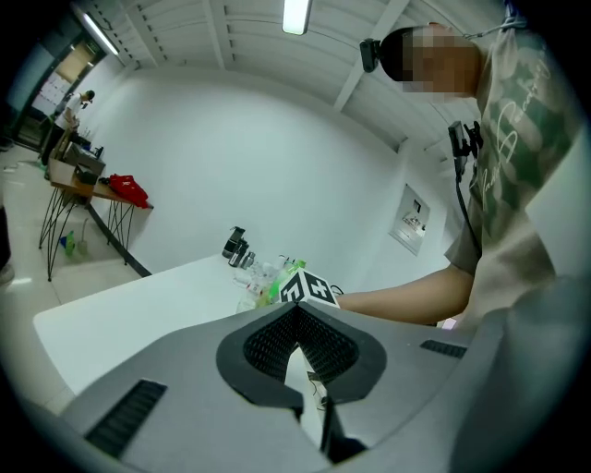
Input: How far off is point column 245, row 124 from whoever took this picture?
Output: 113.4 centimetres
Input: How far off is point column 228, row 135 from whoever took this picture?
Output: 111.5 centimetres
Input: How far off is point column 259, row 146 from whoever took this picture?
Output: 115.5 centimetres
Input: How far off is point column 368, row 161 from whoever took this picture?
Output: 128.8 centimetres
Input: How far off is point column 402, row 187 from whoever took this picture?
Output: 112.6 centimetres
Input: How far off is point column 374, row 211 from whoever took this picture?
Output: 127.6 centimetres
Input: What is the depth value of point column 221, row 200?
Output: 112.0 centimetres
